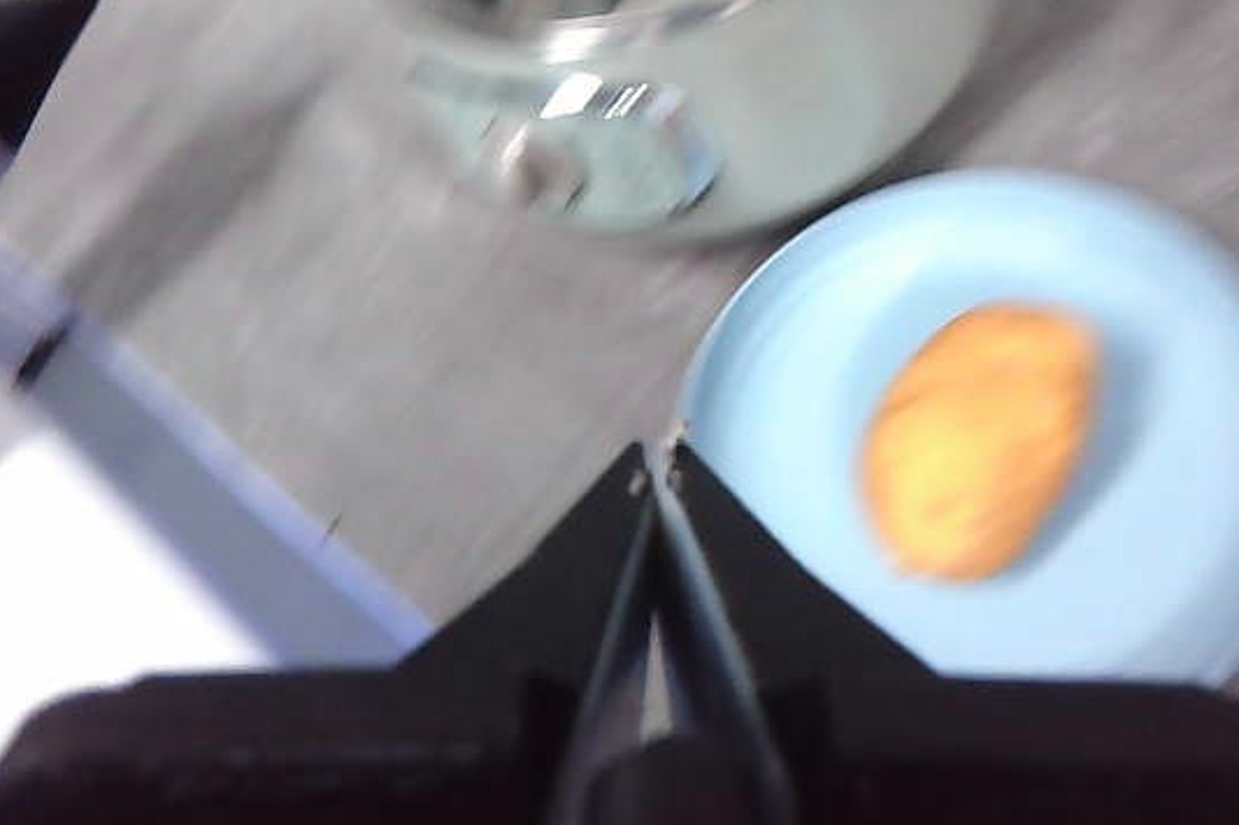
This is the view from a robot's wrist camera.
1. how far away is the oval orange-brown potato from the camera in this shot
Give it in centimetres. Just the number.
31.0
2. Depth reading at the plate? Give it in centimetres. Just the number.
32.9
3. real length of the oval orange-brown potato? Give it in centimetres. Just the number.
9.0
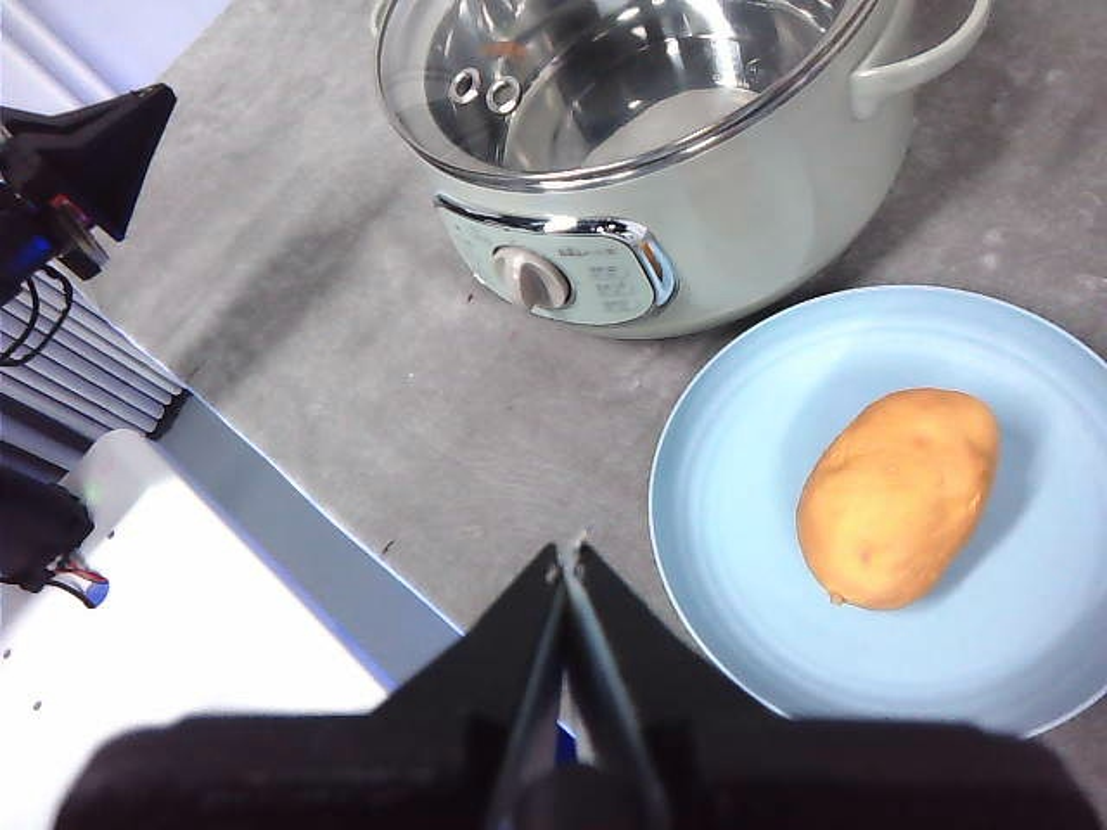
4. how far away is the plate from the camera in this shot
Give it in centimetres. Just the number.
30.2
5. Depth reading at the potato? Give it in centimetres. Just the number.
28.5
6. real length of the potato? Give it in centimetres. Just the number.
9.2
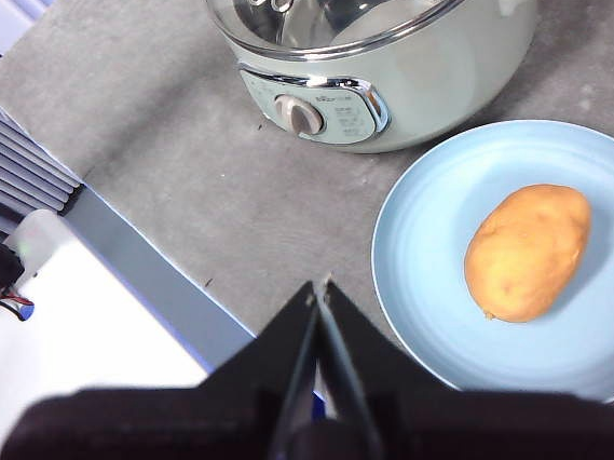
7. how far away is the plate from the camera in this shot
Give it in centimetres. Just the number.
30.2
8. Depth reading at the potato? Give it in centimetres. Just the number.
28.5
